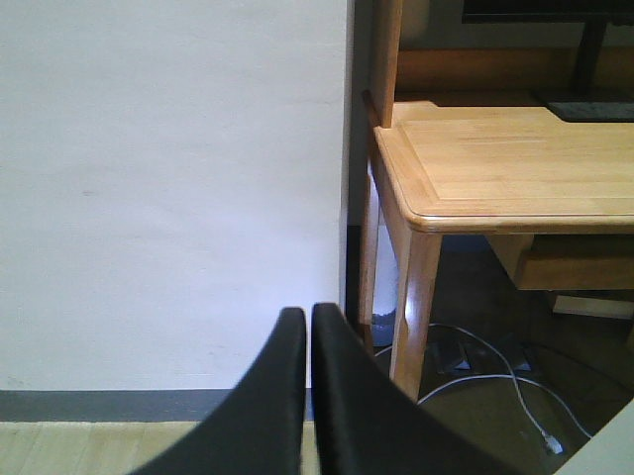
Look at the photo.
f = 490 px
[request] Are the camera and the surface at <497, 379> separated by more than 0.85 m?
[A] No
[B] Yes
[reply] B
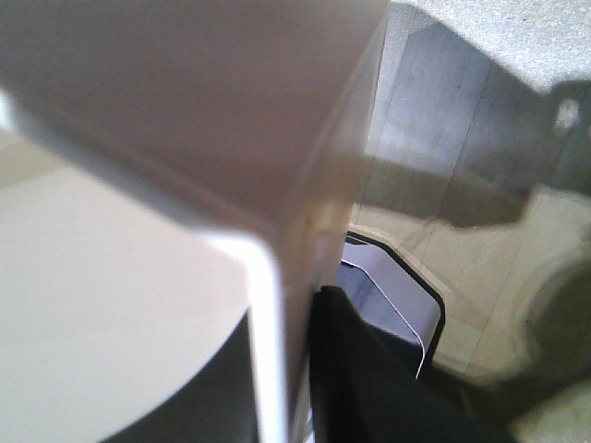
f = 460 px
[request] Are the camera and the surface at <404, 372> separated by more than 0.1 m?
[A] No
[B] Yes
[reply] A
